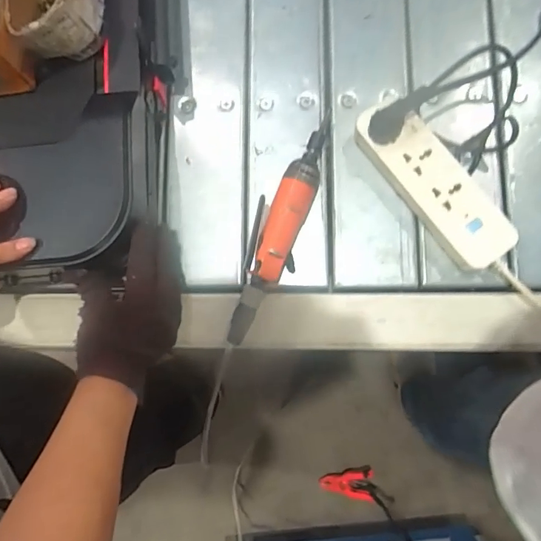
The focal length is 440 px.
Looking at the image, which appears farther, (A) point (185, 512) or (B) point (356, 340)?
(A) point (185, 512)

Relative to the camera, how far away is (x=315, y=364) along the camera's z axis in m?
1.20

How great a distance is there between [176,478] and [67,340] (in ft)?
2.64

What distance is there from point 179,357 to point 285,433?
1.196 feet

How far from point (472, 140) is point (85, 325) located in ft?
1.55

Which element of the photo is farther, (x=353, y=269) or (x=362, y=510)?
(x=362, y=510)

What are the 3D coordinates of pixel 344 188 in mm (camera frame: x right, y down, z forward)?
(88, -99, 533)

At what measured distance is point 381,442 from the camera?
1184 mm

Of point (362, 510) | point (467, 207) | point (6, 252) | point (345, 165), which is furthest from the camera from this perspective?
point (362, 510)

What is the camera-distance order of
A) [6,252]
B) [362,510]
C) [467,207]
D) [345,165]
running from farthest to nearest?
[362,510] > [345,165] > [467,207] > [6,252]

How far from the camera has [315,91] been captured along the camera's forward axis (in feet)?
1.78

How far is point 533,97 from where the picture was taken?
0.53 meters

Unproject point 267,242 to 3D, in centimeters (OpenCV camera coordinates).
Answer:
(-0.3, -3.0, 48.4)

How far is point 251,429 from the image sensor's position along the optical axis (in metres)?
1.19

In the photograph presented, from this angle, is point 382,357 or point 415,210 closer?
point 415,210

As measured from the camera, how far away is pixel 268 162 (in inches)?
21.57

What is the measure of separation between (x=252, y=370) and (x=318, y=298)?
2.436ft

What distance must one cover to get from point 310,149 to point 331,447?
947 mm

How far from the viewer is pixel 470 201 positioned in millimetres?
485

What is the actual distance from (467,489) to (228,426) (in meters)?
0.63

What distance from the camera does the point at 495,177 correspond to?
0.51 meters

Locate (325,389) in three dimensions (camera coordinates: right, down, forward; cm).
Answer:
(15.2, 32.9, 123.5)

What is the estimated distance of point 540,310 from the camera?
1.588 ft
